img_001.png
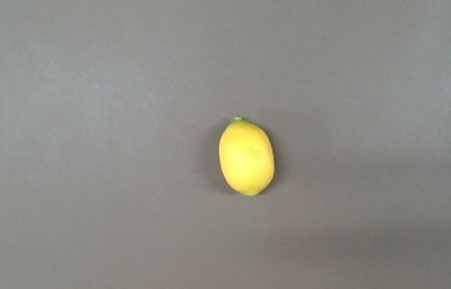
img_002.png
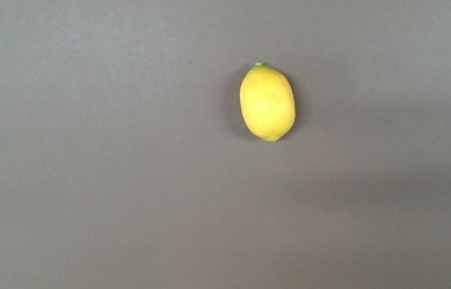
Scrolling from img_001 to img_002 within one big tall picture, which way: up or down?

down

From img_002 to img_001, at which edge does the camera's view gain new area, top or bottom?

top

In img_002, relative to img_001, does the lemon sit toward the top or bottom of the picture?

top

